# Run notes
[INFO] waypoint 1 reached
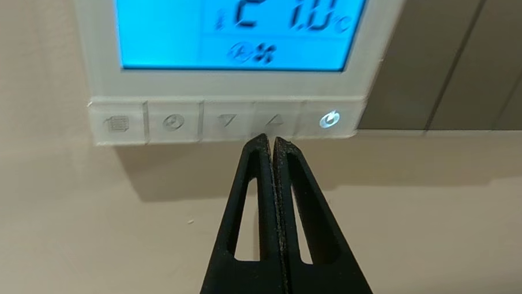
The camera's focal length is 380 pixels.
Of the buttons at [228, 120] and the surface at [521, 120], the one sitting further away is the surface at [521, 120].
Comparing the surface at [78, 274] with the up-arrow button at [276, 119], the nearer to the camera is the up-arrow button at [276, 119].
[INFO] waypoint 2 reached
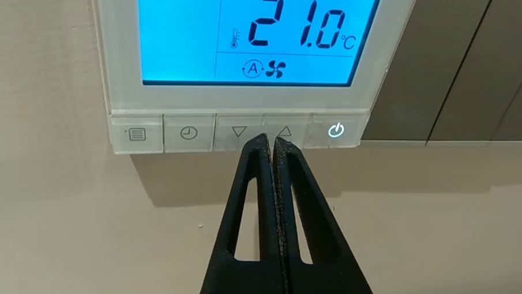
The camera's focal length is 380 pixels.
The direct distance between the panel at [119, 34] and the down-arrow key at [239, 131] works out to 4.7 centimeters.
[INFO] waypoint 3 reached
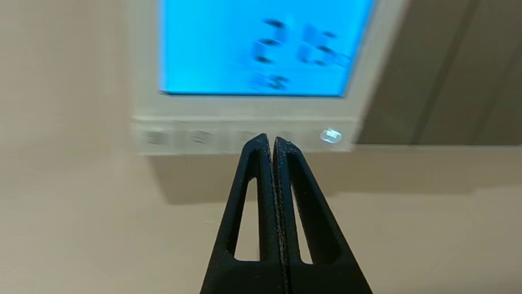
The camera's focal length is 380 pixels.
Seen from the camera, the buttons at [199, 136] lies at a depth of 13.5 centimeters.
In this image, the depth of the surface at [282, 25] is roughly 11.8 centimeters.
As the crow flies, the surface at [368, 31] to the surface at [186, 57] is 5.9 centimeters.
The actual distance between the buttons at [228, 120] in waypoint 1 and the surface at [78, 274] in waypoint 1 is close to 11.7 centimeters.
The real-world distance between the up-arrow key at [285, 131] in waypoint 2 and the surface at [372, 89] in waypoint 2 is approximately 3.1 centimeters.
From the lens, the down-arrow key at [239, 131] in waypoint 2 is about 12.2 centimeters away.
